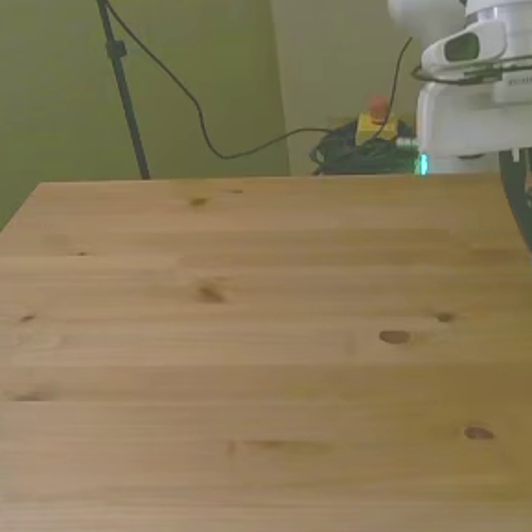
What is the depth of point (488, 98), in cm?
66.3
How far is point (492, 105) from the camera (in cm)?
66.4
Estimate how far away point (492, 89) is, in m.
0.66
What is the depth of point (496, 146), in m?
0.67
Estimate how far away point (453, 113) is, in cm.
66.3
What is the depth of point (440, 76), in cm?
66.1
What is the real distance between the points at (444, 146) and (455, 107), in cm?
3.6
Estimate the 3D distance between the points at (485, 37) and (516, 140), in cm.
9.8
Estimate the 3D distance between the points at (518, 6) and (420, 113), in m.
0.12
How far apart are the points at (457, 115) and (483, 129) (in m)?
0.03
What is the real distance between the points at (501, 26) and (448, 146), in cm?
11.4
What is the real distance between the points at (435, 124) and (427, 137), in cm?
1.3
